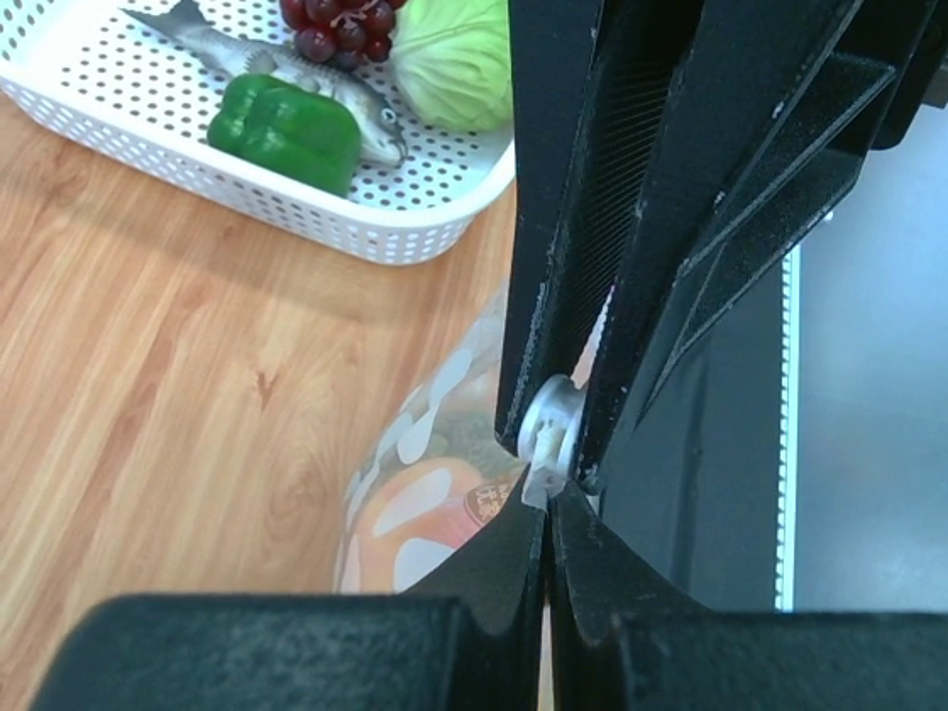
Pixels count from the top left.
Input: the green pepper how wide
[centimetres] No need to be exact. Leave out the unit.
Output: 5
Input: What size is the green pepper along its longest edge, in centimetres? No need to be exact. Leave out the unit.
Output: 8
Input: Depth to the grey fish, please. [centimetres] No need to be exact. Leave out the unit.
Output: 43
